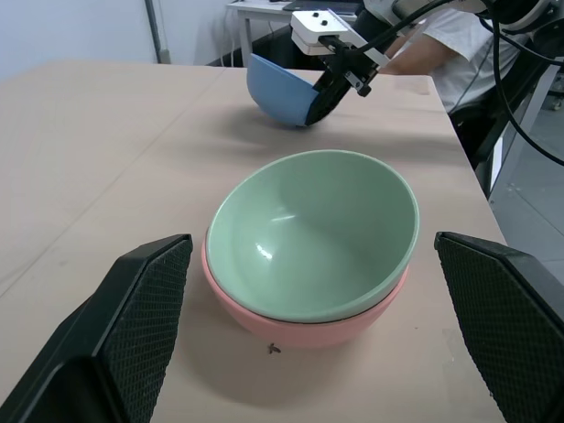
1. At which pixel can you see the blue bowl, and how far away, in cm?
<281, 89>, 45 centimeters
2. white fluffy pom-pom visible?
no
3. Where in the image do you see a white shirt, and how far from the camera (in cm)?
<446, 39>, 84 centimeters
